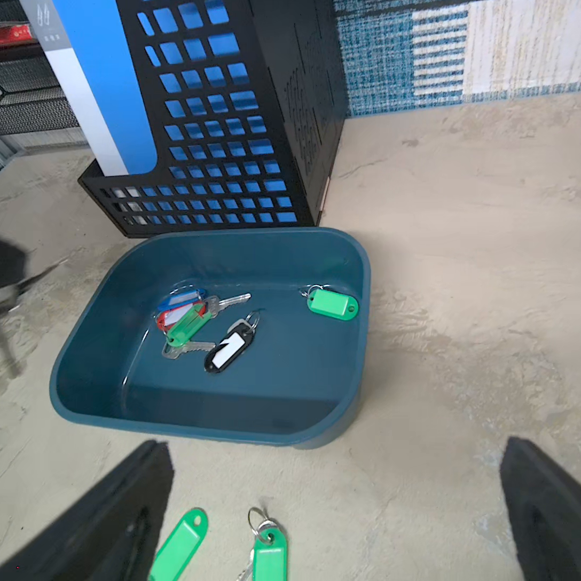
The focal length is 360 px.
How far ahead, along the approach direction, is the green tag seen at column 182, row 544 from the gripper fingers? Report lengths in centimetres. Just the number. 7.7
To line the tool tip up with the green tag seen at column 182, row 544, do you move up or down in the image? down
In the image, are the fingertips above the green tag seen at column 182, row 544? yes
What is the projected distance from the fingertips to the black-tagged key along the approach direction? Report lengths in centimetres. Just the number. 20.9
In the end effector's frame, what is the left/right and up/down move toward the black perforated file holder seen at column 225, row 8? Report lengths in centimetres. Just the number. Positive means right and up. [-8.0, 12.1]
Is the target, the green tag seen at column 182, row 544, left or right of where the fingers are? left
